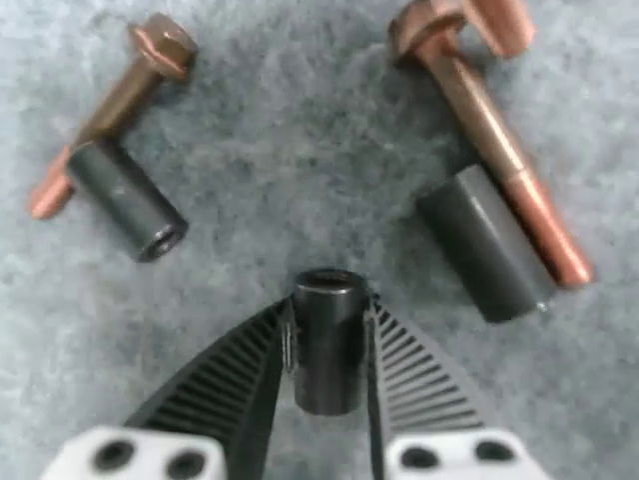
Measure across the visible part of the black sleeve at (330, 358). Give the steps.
Actual size: about 3.8 cm
Edge pixels: (330, 268), (330, 415)
Apparent size = 415 - 268 = 147 px
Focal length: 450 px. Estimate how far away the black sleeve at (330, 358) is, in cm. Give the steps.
Distance = focal length * actual size / apparent size = 450 * 3.8 / 147 = 11.6 cm
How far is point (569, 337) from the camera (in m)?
0.12
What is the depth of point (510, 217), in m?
0.11
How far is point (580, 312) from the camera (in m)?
0.12
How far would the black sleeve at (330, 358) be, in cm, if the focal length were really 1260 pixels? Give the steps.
Distance = focal length * actual size / apparent size = 1260 * 3.8 / 147 = 32.6 cm
